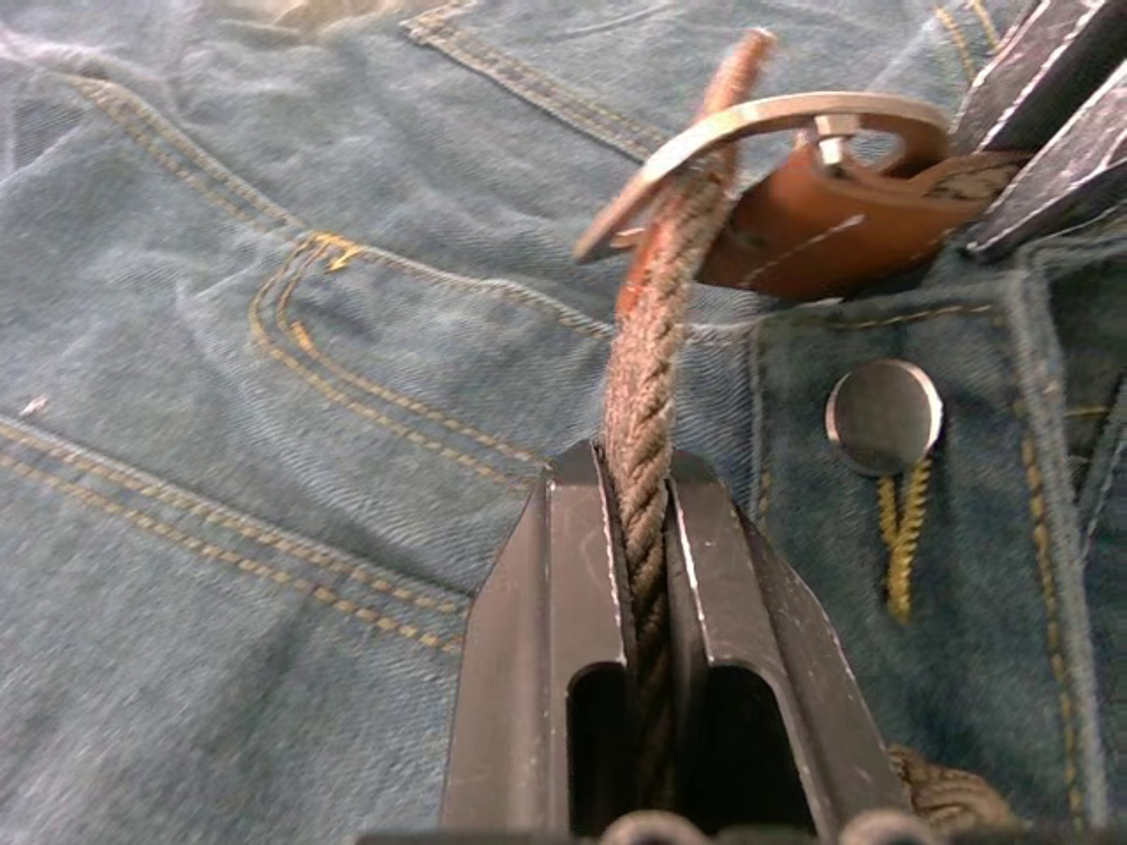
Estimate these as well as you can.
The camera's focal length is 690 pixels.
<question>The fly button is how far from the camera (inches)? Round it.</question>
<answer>4</answer>
